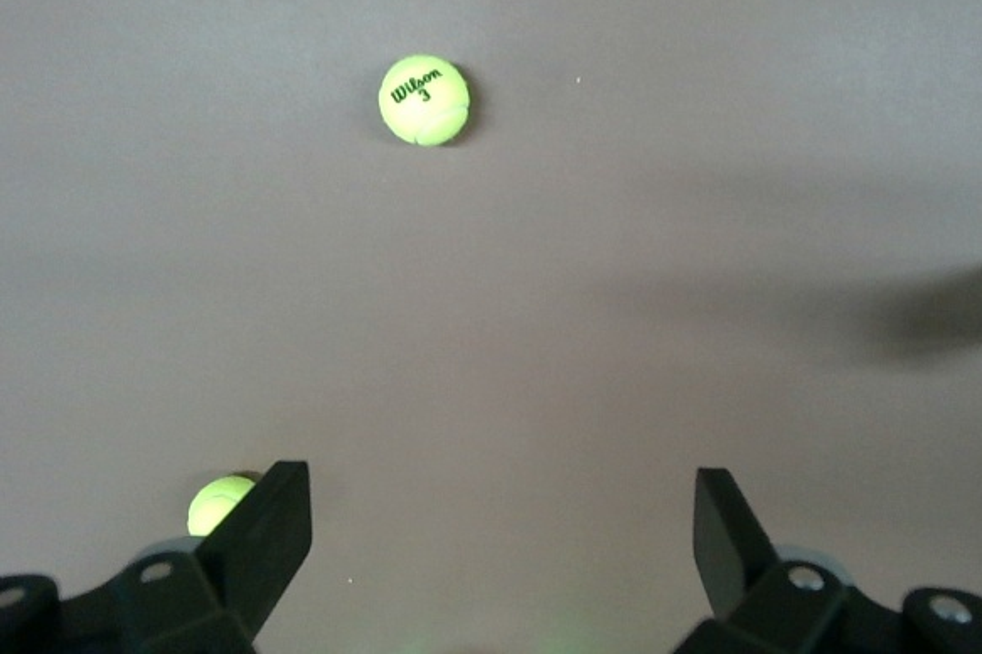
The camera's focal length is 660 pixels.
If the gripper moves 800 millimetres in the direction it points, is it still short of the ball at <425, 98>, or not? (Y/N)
N

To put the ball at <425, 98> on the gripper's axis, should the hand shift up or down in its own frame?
up

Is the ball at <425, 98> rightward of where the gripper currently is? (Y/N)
N

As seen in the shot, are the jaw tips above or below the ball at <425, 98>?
below

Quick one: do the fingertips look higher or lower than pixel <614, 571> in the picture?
higher

